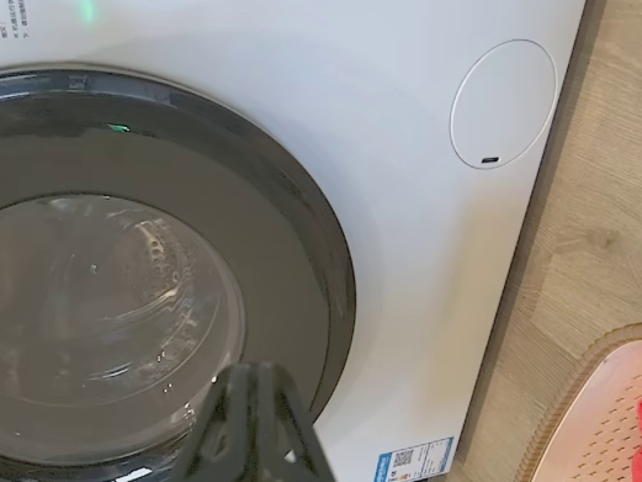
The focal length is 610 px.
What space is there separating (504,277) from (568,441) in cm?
23.8

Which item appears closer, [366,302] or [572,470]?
[572,470]

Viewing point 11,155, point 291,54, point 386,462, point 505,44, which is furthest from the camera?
point 386,462

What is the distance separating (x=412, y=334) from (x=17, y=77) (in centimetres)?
46.1

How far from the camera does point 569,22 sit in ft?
1.897

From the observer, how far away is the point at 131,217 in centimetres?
49.9

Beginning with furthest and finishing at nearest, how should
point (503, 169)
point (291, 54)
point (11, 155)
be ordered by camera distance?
point (503, 169) → point (291, 54) → point (11, 155)

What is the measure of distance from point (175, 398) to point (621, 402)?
39.5 cm

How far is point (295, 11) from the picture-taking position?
1.555ft

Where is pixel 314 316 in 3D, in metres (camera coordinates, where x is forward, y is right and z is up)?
(0.564, -0.007, -0.070)

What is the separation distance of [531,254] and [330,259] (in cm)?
27.3

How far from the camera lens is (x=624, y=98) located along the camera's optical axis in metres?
0.582

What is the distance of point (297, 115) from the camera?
50.6 cm

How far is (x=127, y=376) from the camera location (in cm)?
57.7

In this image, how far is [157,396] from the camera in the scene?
1.960 ft

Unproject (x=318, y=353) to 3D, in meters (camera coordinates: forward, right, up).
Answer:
(0.586, -0.004, -0.109)

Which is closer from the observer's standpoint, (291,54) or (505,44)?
(291,54)

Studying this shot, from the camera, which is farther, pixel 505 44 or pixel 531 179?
pixel 531 179

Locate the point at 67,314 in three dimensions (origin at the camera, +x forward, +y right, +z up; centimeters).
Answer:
(52.4, -22.9, -6.7)

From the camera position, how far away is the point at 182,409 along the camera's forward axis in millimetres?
607

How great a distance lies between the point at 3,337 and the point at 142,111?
25.2 cm

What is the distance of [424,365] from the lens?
2.301 ft

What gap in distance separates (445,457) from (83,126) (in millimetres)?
628
